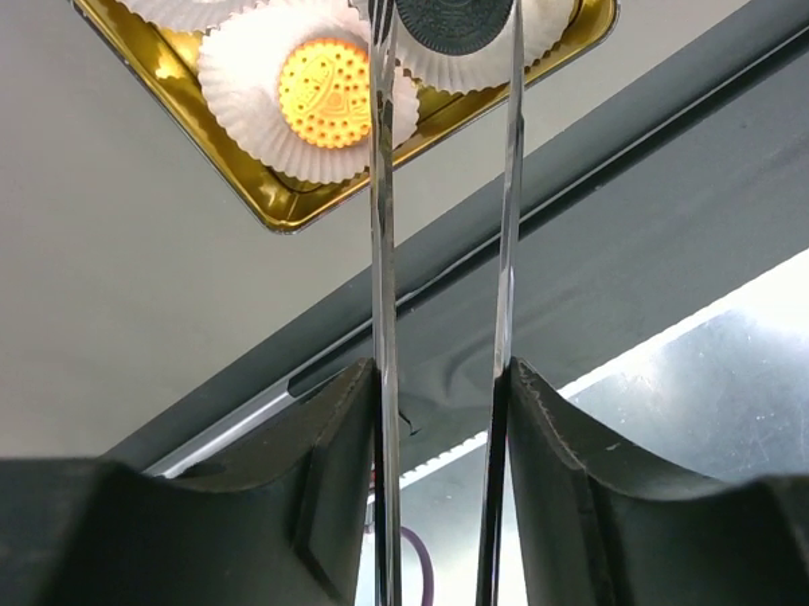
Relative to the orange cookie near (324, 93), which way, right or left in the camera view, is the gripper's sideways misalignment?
right
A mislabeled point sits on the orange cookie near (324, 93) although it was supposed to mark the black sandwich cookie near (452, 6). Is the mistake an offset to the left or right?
left
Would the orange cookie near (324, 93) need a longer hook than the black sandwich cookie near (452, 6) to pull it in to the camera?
yes
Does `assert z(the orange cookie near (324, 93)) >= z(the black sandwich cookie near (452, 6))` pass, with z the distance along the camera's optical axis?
yes
